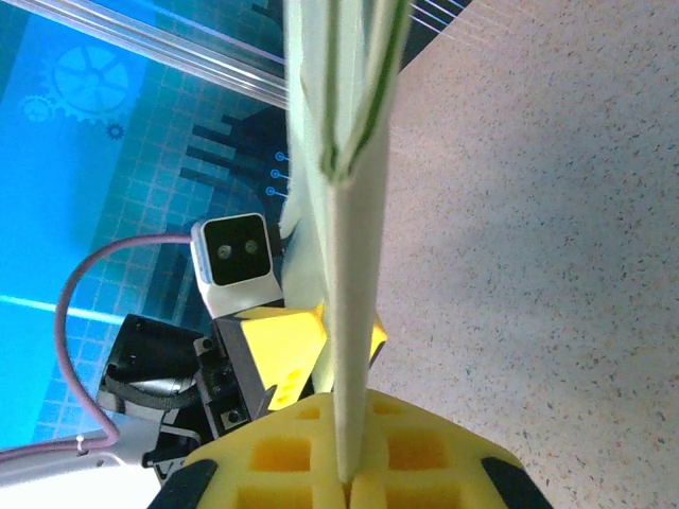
- camera to the surface at (295, 387) distance pls
1: 30.8 cm
2: 20.2 cm
- 2
- How much distance separates the camera from the surface at (283, 54)?
1: 72.5 cm
2: 109.0 cm
- 1
- What depth would a depth sensor at the camera report for the surface at (589, 228)?
1: 245.9 cm
2: 115.9 cm
3: 54.6 cm
4: 25.7 cm
- 4
- The surface at (589, 228) is how far from the surface at (50, 203)?
1: 79.5 cm
2: 56.6 cm
- 1
- Depth to the surface at (50, 203), please.
1: 44.7 cm
2: 111.1 cm
3: 70.4 cm
- 3
- How far off is the surface at (506, 87) from whoever took this picture?
1: 38.3 cm
2: 65.4 cm
3: 22.5 cm
- 1
